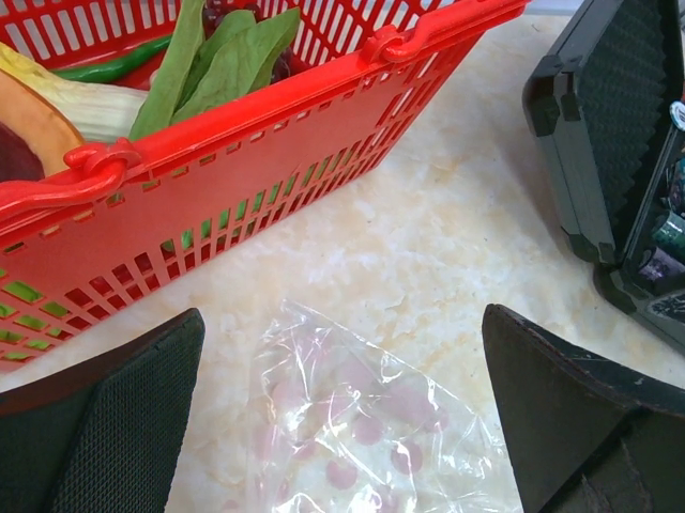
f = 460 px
The distance from the camera to the surface at (376, 177) comes out to 49.7 centimetres.
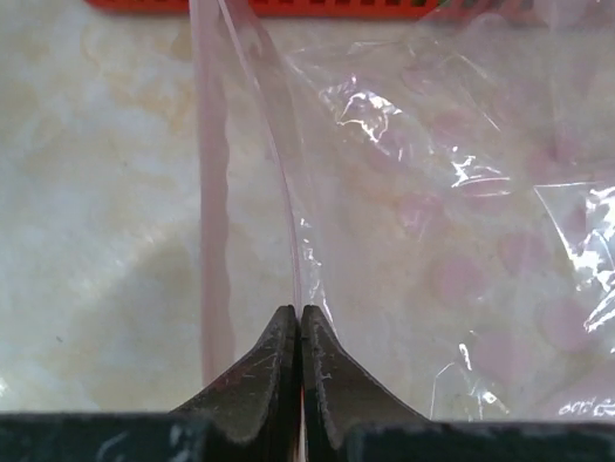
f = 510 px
The distance from the camera to the surface at (5, 13) comes out to 31.7 centimetres.
